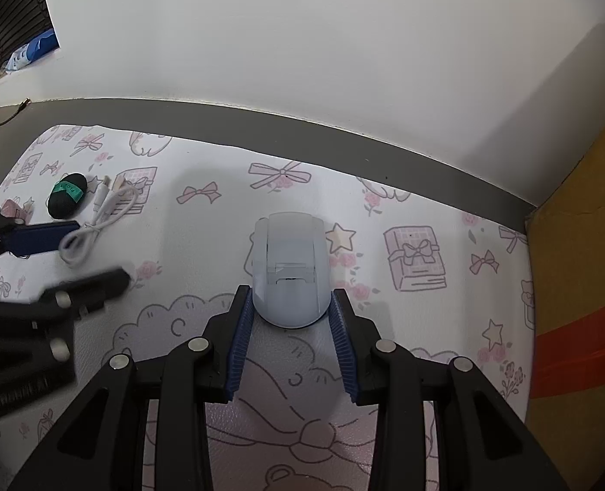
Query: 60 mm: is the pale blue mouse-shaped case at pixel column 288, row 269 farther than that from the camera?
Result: Yes.
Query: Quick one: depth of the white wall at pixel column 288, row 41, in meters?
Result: 0.141 m.
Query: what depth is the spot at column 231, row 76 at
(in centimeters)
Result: 17.7 cm.
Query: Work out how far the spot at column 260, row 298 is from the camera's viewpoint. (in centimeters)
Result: 12.2 cm.
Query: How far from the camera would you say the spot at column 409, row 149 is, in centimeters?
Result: 19.1 cm.
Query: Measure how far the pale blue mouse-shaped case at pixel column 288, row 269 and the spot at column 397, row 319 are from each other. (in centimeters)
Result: 6.3 cm.
